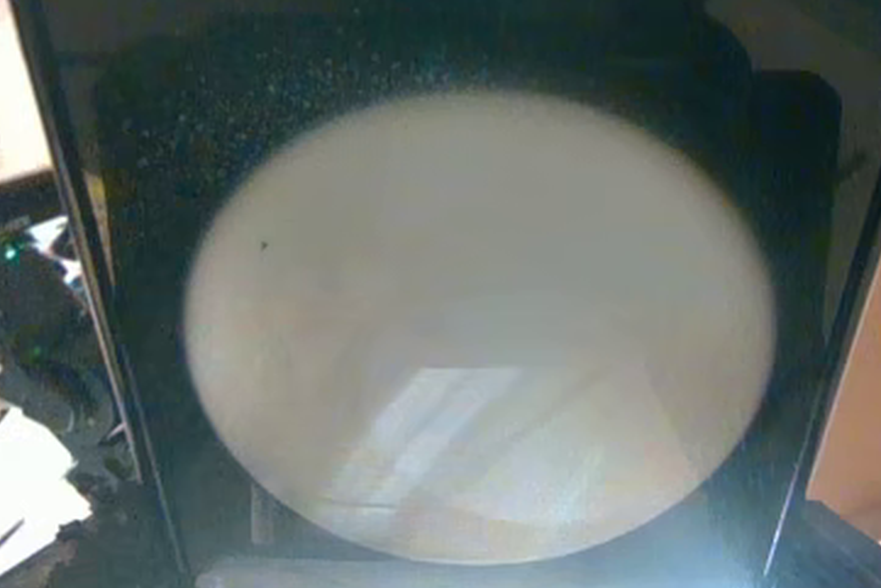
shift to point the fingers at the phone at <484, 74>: Right by 0.1 centimetres; up by 5.7 centimetres
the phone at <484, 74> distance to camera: 6.5 centimetres
